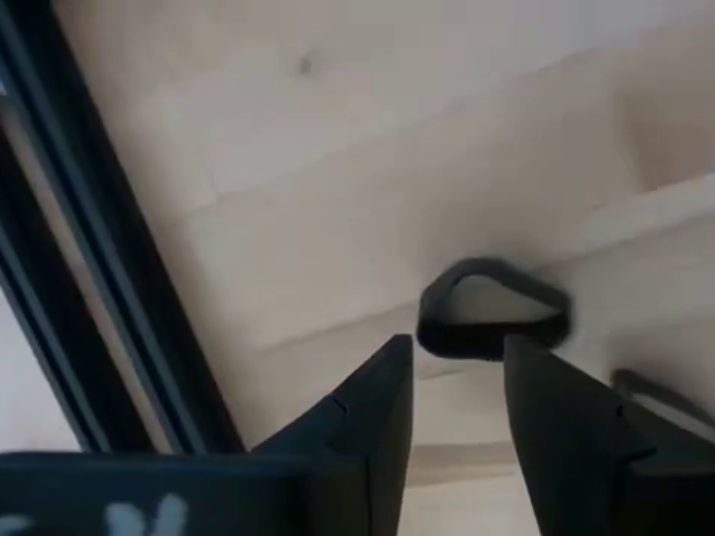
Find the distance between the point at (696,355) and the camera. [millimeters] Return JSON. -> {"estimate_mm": 146}
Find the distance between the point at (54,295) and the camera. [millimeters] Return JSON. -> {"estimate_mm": 215}
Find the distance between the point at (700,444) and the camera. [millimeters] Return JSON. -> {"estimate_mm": 57}
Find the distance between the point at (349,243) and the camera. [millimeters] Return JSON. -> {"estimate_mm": 178}
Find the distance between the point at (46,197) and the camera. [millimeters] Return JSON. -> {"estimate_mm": 214}
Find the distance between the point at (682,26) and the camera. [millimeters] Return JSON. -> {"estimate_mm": 125}
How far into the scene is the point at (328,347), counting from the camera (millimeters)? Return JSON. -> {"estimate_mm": 194}
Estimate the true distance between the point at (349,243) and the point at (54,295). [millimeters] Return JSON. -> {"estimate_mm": 133}
